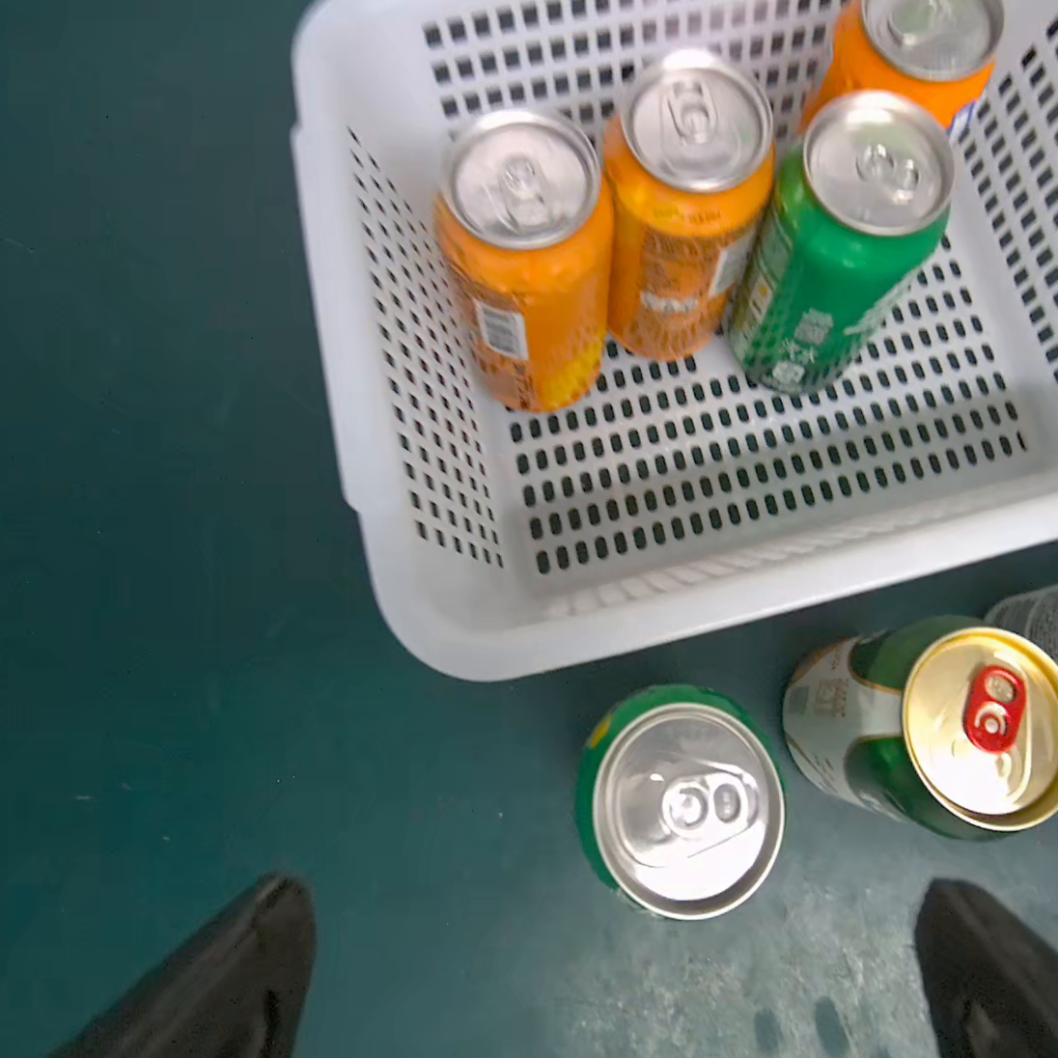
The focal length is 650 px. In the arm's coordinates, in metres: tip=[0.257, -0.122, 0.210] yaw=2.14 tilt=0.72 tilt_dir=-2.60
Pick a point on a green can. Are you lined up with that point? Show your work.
Green can: pixel (688, 806)
Spot straight below the gripper: (609, 824)
Offset right in the image ≈ 0.022 m
Offset up in the image ≈ 0.004 m
Image right, in the arm's axes = (cos(yaw), sin(yaw)) = (cos(2.14), sin(2.14)) = (-0.539, 0.842)
Image up, in the arm's axes = (-sin(yaw), cos(yaw)) = (-0.842, -0.539)
Move = offset right · image right + offset up · image up = 0.022 · (-0.539, 0.842) + 0.004 · (-0.842, -0.539) = (-0.015, 0.016) m
Goal = tip + move = (0.257, -0.122) + (-0.015, 0.016) = (0.242, -0.106) m
Distance to move = √((-0.015)² + 0.016²) = 0.022 m
Lined up (within 0.02 m)? 0.022 ≥ 0.02, so no
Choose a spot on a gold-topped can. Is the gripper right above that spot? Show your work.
Gold-topped can: pixel (993, 728)
Spot straight below the gripper: (609, 824)
Offset right in the image ≈ 0.112 m
Offset up in the image ≈ 0.023 m
Image right, in the arm's axes = (cos(yaw), sin(yaw)) = (cos(2.14), sin(2.14)) = (-0.539, 0.842)
Image up, in the arm's axes = (-sin(yaw), cos(yaw)) = (-0.842, -0.539)
Move = offset right · image right + offset up · image up = 0.112 · (-0.539, 0.842) + 0.023 · (-0.842, -0.539) = (-0.080, 0.082) m
Goal = tip + move = (0.257, -0.122) + (-0.080, 0.082) = (0.177, -0.040) m
Distance to move = √((-0.080)² + 0.082²) = 0.115 m
Lined up (within 0.02 m)? 0.115 ≥ 0.02, so no
